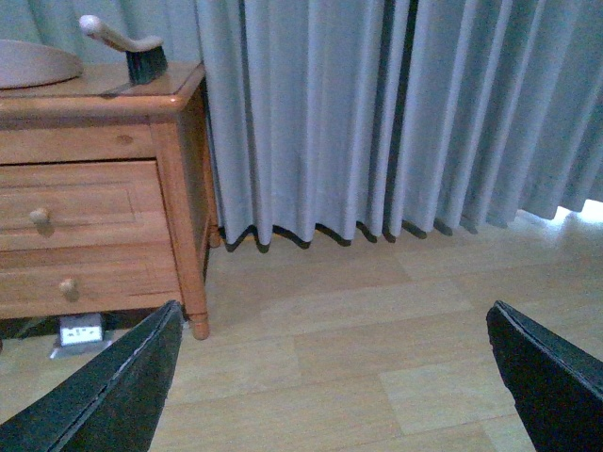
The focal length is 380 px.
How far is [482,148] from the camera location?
3.205 ft

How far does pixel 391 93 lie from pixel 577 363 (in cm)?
86.6

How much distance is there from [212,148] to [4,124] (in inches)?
18.23

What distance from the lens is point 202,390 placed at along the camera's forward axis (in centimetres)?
71.6

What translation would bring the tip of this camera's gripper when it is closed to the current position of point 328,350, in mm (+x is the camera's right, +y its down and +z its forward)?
(49, 238, 711)

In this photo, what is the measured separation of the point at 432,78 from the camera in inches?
34.44

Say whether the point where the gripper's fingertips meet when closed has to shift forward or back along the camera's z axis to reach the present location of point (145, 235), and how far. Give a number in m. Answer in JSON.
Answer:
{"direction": "forward", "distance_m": 0.540}

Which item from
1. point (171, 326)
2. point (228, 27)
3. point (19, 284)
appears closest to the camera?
point (171, 326)

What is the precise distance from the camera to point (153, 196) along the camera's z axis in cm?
61.0

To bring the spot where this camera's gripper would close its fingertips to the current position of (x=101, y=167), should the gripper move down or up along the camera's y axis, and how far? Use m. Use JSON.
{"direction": "up", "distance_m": 0.121}

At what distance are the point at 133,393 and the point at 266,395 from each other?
2.273ft

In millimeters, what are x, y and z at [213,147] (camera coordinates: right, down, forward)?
(-222, -208, 938)

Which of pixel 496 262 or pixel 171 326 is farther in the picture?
pixel 496 262

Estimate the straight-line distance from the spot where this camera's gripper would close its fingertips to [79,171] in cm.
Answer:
59.9

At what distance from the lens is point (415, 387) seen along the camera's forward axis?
72.8 centimetres

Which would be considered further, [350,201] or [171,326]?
[350,201]

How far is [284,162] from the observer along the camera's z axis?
0.937 meters

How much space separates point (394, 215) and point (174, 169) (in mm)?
632

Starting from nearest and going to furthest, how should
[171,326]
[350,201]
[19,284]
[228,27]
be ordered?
[171,326]
[19,284]
[228,27]
[350,201]

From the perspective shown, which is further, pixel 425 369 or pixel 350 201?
pixel 350 201

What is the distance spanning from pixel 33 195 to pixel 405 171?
78.4 cm

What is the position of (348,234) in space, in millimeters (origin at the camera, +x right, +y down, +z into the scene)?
(126, 12, 1034)

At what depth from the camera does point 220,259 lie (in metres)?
1.089

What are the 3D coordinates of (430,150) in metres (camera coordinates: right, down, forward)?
(0.323, -0.203, 0.945)

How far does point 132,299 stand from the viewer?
695mm

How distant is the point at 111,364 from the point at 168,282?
25.68 inches

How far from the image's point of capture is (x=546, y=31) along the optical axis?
2.759 feet
